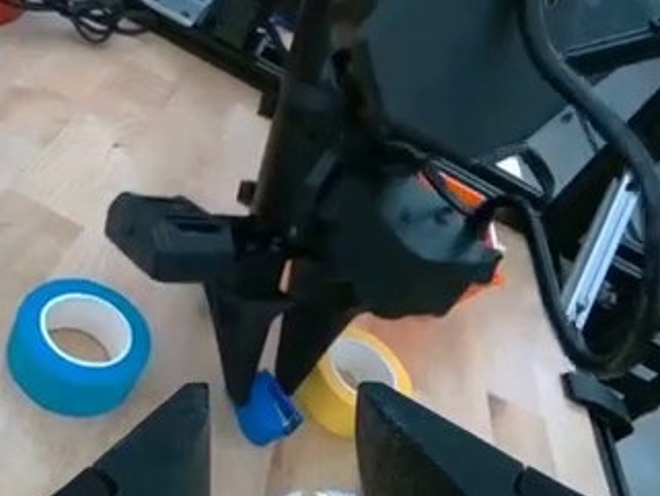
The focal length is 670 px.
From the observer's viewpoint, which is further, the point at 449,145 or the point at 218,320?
the point at 218,320

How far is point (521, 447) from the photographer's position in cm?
43.2

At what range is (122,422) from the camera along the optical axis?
0.288m

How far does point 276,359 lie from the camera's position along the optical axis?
340 millimetres

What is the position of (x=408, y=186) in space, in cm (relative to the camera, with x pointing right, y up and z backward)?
(2.9, 2.4, -27.1)

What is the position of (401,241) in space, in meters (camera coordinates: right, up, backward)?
(0.025, 0.002, -0.251)

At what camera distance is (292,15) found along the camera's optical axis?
0.609 metres

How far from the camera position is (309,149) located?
272 mm

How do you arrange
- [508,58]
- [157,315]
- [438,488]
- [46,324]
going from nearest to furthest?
1. [438,488]
2. [508,58]
3. [46,324]
4. [157,315]

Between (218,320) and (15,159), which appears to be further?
(15,159)

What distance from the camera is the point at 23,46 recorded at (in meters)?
0.462

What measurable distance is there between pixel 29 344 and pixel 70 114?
0.728ft

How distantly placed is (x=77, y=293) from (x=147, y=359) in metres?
0.046

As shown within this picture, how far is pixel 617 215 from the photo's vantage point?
2.052ft

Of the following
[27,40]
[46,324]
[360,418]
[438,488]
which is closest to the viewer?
[438,488]

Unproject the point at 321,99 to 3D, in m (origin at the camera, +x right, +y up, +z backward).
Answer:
(-0.005, 0.057, -0.267)

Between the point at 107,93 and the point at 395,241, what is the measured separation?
31.1 centimetres

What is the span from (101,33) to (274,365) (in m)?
0.322

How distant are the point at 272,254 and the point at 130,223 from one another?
2.38 inches

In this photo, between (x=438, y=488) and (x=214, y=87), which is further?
(x=214, y=87)

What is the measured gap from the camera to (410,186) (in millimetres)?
272

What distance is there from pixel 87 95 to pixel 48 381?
262 mm

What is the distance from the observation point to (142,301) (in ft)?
1.141
